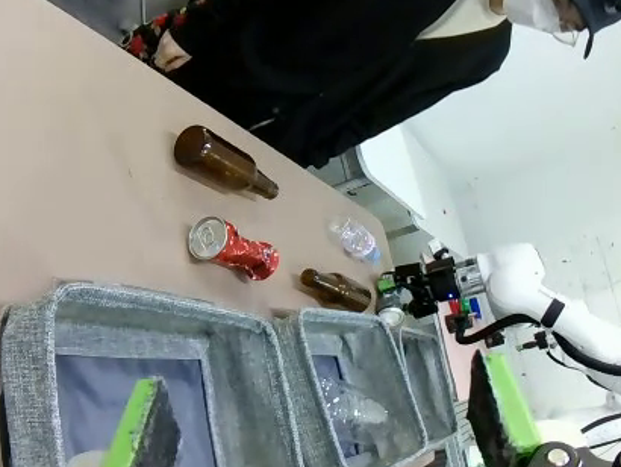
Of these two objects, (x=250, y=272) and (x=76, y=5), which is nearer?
(x=250, y=272)

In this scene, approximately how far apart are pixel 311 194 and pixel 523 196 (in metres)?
2.910

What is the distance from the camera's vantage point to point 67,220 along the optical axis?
46.5 cm

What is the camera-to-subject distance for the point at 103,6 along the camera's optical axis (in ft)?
6.273

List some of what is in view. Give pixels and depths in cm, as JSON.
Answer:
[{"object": "Bottle basket", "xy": [118, 319], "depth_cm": 45.0}]

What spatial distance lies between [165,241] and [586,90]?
3.264 m

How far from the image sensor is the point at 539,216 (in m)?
3.419

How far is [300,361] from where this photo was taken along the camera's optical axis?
0.602 metres

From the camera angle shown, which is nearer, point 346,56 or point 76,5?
point 346,56

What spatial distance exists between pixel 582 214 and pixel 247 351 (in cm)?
329.2

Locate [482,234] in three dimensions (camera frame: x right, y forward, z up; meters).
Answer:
(1.150, 3.556, -0.005)

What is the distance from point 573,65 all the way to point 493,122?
2.105ft

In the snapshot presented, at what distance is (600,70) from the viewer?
2.953 metres

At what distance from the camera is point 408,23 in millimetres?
881

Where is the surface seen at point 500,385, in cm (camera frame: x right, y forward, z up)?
(4.4, 11.8, -3.5)

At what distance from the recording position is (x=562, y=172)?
344.5cm

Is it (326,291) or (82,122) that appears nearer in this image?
(82,122)

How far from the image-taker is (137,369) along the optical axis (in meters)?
0.477
